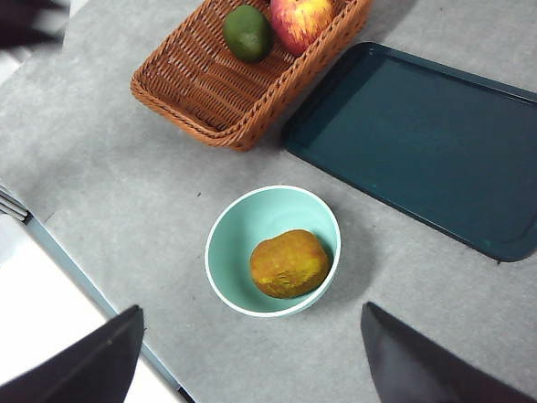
Moving straight along its axis, the tool tip reaches the level of the kiwi located at [289, 263] after 21 cm.
Right now, the bowl located at [227, 248] is 27 cm from the gripper tips.
Looking down the gripper's axis, the fingertips are behind the tray located at [418, 137] by 30 cm.
Relative to the camera, the basket located at [218, 91] sits at a depth of 52 cm.
To line the gripper up with the basket located at [218, 91], it should move 4 cm left and 3 cm up.
